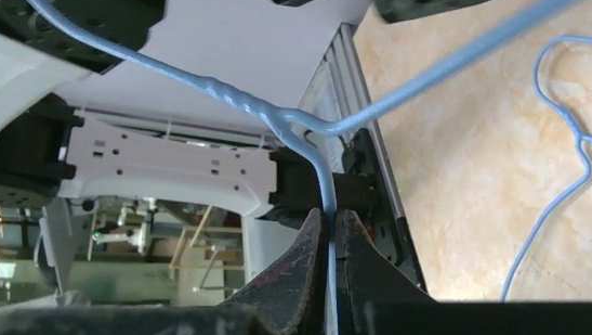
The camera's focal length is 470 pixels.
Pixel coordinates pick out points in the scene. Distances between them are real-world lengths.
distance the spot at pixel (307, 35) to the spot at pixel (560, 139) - 501 mm
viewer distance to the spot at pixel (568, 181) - 325 mm
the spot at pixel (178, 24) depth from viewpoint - 720 mm
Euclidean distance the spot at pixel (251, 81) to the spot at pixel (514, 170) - 536 mm
